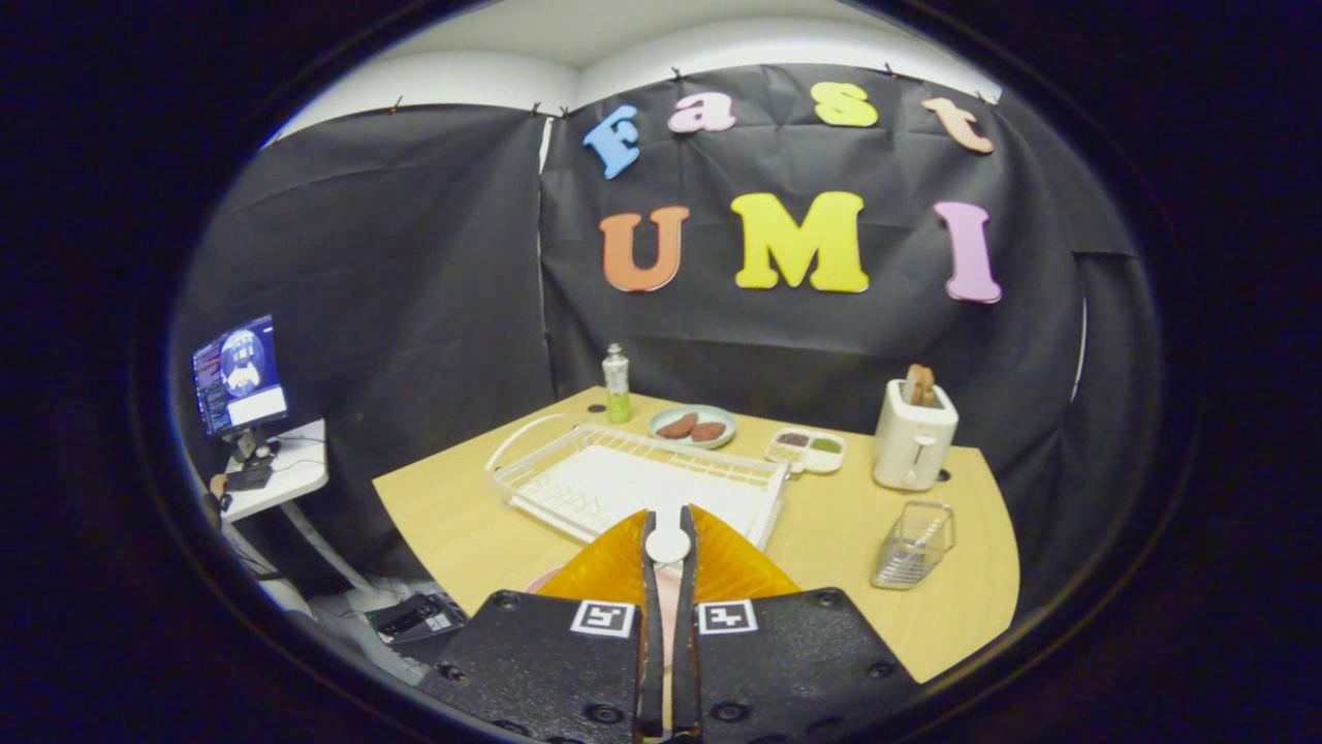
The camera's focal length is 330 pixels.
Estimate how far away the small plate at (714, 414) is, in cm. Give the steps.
Real span ≈ 20.0 cm
Edges: (653, 416), (734, 432)
Span in pixels = sqrt((734 - 653)^2 + (432 - 416)^2) = 83 px
Depth = focal length * real span / span in pixels = 330 * 20.0 / 83 = 79.5 cm
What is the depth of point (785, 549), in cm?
36.3
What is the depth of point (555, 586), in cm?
7.3
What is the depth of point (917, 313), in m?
0.632
